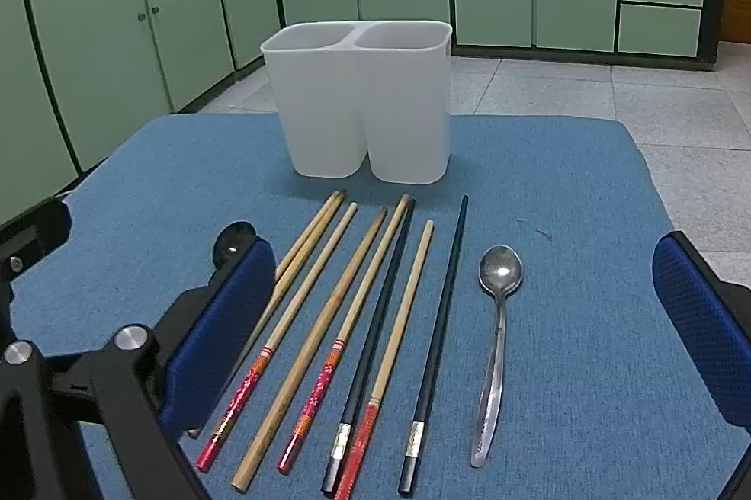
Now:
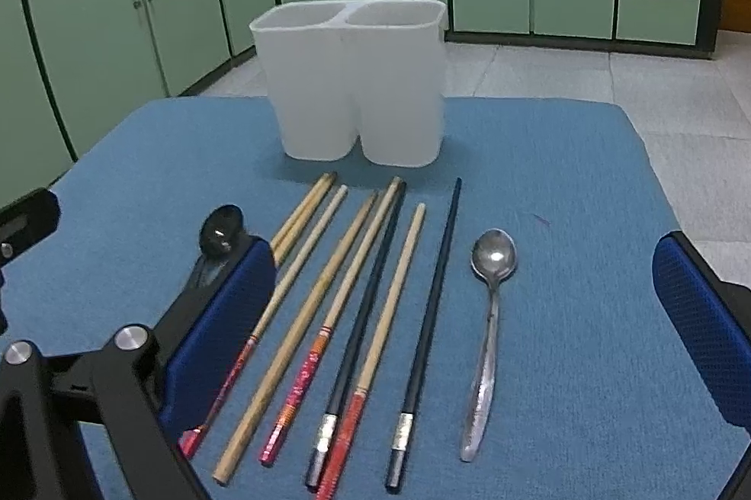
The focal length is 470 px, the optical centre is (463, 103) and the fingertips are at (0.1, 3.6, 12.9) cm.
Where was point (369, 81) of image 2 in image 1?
[377, 101]
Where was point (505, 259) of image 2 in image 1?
[511, 274]
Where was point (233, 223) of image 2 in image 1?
[245, 239]
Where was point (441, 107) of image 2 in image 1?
[447, 126]
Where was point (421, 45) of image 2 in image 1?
[428, 66]
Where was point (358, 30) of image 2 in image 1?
[367, 53]
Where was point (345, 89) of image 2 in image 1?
[353, 108]
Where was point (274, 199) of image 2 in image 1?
[286, 216]
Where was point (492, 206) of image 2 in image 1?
[495, 216]
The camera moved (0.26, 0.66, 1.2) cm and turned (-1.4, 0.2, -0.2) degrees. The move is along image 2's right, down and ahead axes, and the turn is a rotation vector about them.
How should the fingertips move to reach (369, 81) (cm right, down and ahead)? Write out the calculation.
In image 1: (377, 101)
Lens distortion: small
Without the rotation = (377, 101) rotated by (1.4, -0.2, 0.2) degrees = (375, 89)
Parallax in y = 89 − 81 = 8 px, too small to triangulate
Estimated depth ≈ 34.6 cm
Right of the camera = (x − centre x) × depth / focal length = (369 − 463) × 34.6 / 470 = -6.9 cm
Down from the camera = (y − centre y) × depth / focal length = (81 − 103) × 34.6 / 470 = -1.6 cm
Offset = (right, down, depth) − fingertips = (-6.9, -1.6, 34.6) − (0.1, 3.6, 12.9) = (-7.0, -5.2, 21.7) cm
Would the fingertips close on that exact spot? no
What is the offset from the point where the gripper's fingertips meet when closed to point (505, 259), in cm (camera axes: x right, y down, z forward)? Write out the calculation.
In image 1: (511, 274)
Lens distortion: small
Without the rotation = (511, 274) rotated by (1.4, -0.2, 0.2) degrees = (508, 261)
Parallax in x = 508 − 505 = 3 px, too small to triangulate
Estimated depth ≈ 27.8 cm
Right of the camera ≈ 2.6 cm
Down from the camera ≈ 9.6 cm
Offset = (right, down, depth) − fingertips = (2.6, 9.6, 27.8) − (0.1, 3.6, 12.9) = (2.5, 6.0, 14.9) cm
Would the fingertips close on that exact spot? no
